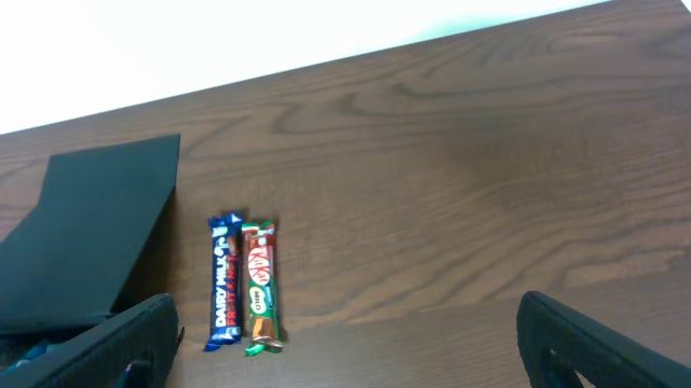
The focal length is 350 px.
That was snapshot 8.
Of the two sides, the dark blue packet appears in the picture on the left.
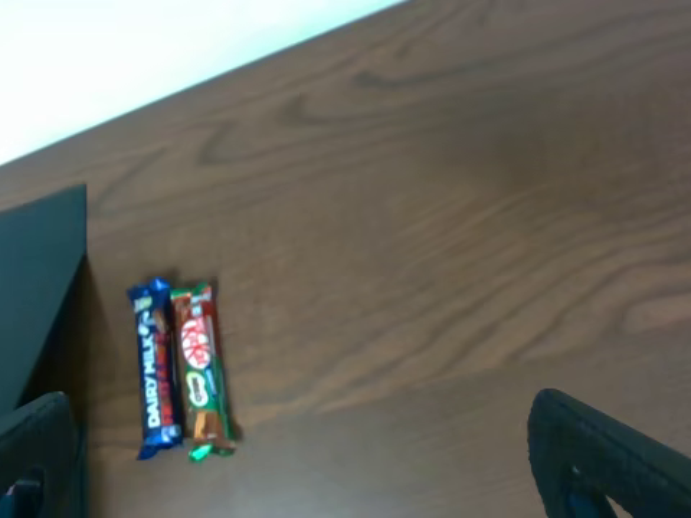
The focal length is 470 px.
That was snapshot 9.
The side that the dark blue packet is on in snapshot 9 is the left.
